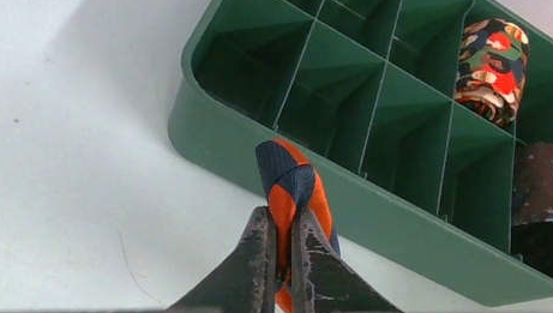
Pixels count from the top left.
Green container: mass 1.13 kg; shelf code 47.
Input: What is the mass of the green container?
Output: The green container's mass is given as 1.13 kg.
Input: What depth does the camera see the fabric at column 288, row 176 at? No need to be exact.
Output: 14 cm
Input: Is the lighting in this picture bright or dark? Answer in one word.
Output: Bright
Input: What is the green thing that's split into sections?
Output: It's a storage box with dividers that make separate compartments.
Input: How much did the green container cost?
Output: I can't tell from the photo what the green container cost.
